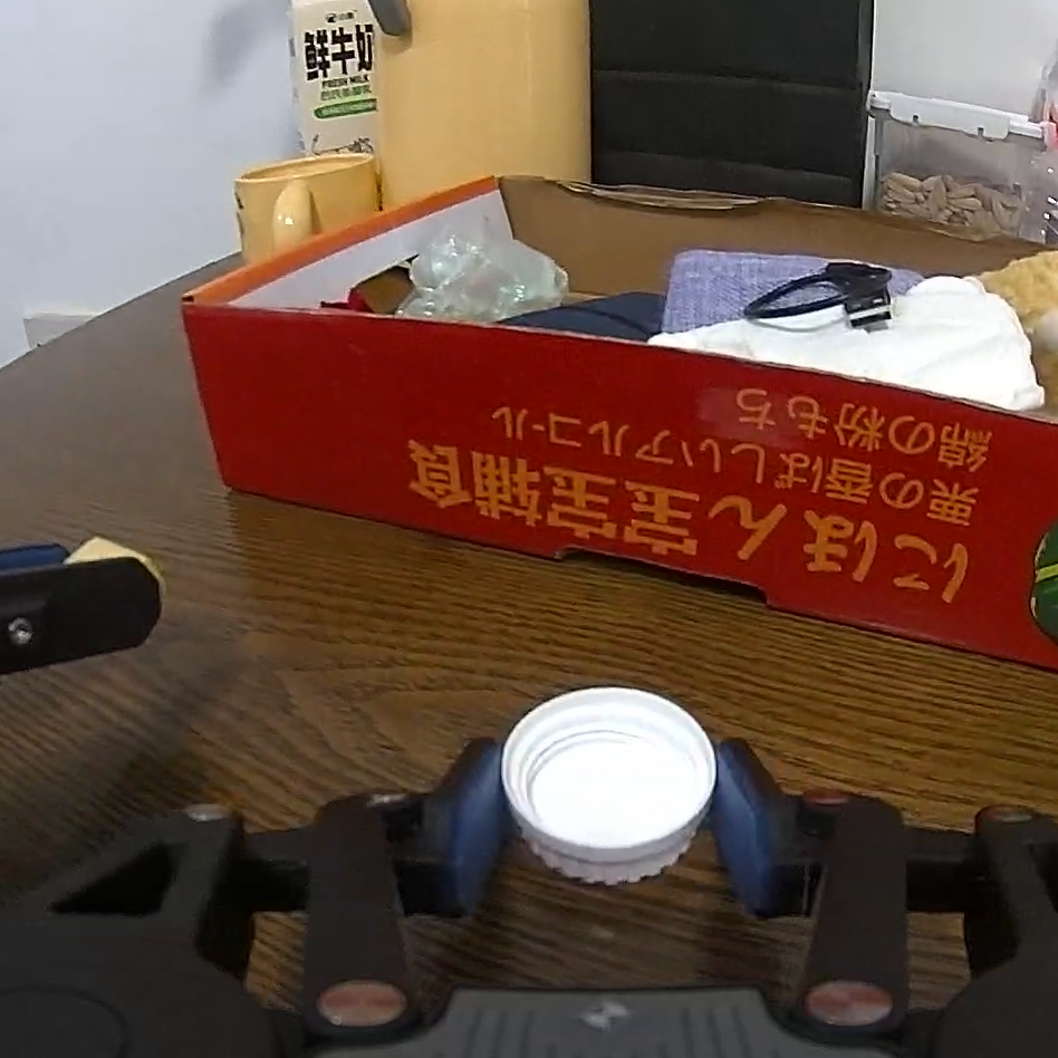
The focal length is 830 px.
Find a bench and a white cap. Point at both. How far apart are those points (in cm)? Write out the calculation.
Bench: pixel (273, 708), depth ≈ 18.8 cm
White cap: pixel (608, 791), depth ≈ 13.1 cm
Gap across the image ≈ 8.1 cm
Depth gap = 18.8 − 13.1 = 5.7 cm
Total distance = √(gap across the image² + depth gap²) = √(8.1² + 5.7²) = 9.9 cm
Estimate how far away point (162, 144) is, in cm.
80.4
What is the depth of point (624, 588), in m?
0.226
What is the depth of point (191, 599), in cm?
22.2
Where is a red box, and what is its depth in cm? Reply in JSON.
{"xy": [720, 518], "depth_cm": 20.6}
